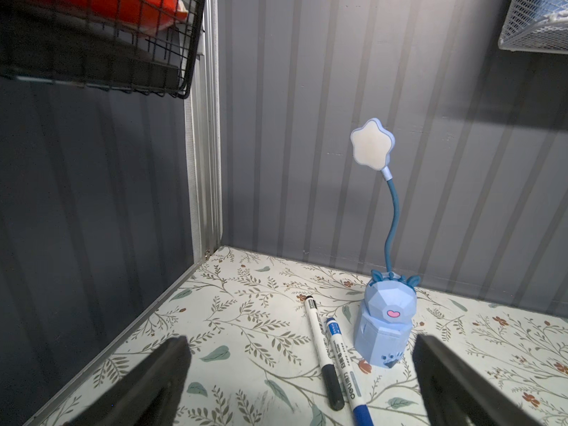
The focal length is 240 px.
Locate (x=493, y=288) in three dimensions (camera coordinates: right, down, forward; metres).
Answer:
(0.377, 0.126, 0.406)

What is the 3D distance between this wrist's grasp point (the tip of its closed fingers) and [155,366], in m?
0.050

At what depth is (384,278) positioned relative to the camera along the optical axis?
26.3cm

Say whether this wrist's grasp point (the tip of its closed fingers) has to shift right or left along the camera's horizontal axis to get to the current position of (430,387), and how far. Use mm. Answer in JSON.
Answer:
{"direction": "right", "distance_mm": 46}

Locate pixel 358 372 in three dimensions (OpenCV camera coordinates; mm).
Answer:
(84, 168, 265)

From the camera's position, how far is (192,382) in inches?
9.71

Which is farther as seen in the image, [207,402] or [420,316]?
[420,316]

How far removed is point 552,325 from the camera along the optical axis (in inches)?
13.38

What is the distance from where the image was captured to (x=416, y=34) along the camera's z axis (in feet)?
1.057

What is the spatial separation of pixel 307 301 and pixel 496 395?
0.287 m

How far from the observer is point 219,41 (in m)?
0.394

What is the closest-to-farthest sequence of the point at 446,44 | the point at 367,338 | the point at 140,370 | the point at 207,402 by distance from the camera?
the point at 140,370 < the point at 207,402 < the point at 367,338 < the point at 446,44

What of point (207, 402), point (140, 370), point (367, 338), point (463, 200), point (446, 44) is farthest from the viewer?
point (463, 200)

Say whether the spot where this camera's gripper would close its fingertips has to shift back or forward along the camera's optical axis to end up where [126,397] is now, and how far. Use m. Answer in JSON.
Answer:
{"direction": "back", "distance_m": 0.028}

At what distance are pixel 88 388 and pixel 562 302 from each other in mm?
678

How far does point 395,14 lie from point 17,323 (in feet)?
1.767

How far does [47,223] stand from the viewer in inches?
9.57

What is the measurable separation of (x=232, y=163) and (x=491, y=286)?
51.7 centimetres

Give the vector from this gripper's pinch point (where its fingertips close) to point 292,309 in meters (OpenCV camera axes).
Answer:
(0.008, 0.079, 0.248)

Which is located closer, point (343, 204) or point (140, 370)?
point (140, 370)

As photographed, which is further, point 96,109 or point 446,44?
point 446,44

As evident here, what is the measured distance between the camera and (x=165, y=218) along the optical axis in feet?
1.311

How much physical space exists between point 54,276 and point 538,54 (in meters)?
0.622

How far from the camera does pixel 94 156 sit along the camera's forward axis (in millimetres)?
275

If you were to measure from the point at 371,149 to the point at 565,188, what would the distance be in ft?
1.109

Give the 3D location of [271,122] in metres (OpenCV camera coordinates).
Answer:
(-0.020, -0.147, 0.415)

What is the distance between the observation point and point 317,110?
39.0 cm
